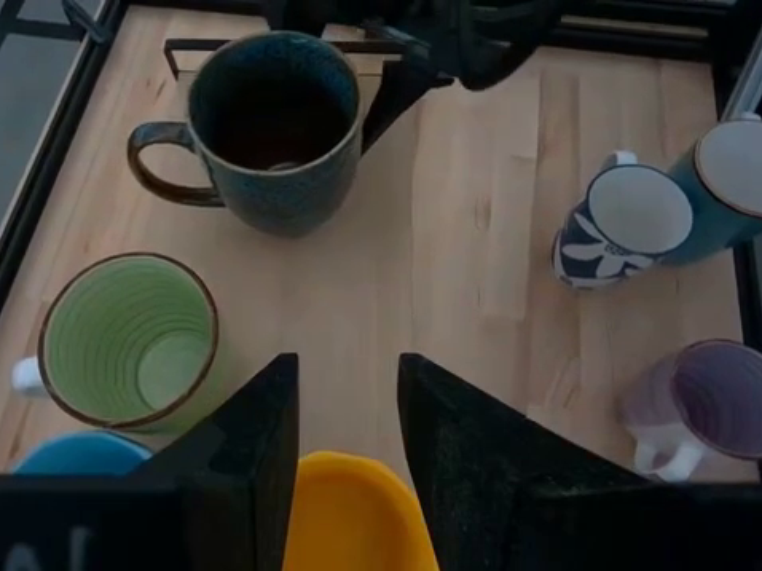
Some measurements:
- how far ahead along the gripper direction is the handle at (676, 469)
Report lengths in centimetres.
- 21.3 cm.
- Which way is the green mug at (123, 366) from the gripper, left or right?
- Left.
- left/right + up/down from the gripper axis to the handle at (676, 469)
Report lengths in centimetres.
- Right 25.9 cm; down 19.6 cm.
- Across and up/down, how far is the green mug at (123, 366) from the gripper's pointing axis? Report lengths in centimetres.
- Left 11.4 cm; down 8.0 cm.
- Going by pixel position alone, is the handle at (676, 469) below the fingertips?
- Yes.
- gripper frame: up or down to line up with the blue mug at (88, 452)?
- Down.
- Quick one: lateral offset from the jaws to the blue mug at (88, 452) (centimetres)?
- Left 11.6 cm.
